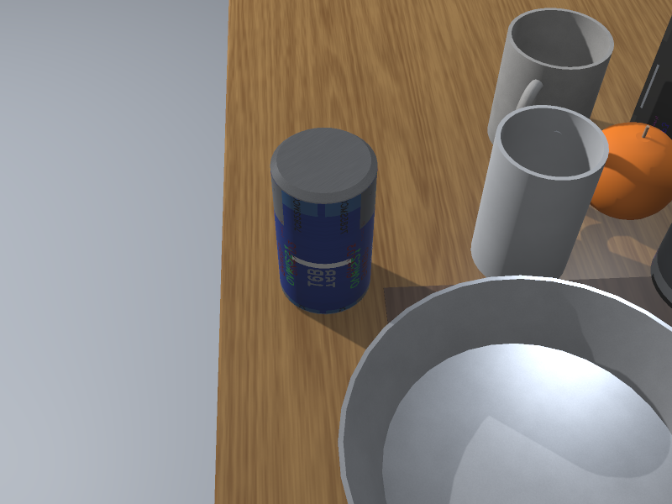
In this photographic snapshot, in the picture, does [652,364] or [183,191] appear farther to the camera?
[183,191]

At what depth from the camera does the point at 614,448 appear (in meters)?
0.47

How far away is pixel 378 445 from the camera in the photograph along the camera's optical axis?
45.9cm

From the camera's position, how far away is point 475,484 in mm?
450

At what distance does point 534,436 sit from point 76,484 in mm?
1138

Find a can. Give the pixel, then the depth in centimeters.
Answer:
(324,217), 45.1 centimeters

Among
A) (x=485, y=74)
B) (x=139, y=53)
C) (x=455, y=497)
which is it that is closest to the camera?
(x=455, y=497)

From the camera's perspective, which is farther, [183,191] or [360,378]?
[183,191]

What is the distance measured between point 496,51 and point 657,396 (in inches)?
15.22

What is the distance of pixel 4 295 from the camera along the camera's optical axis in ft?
5.44

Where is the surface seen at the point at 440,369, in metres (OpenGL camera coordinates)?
(0.069, -0.078, -0.500)

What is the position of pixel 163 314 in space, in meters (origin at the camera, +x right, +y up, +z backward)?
(-0.373, -0.135, -1.627)

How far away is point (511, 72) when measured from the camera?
1.922ft

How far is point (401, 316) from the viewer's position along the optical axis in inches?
18.79

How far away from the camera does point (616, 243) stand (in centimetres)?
57.8

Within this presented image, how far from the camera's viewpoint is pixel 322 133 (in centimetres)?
47.4

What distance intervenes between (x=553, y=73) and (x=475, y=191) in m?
0.11

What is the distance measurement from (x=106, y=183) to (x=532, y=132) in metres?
1.54
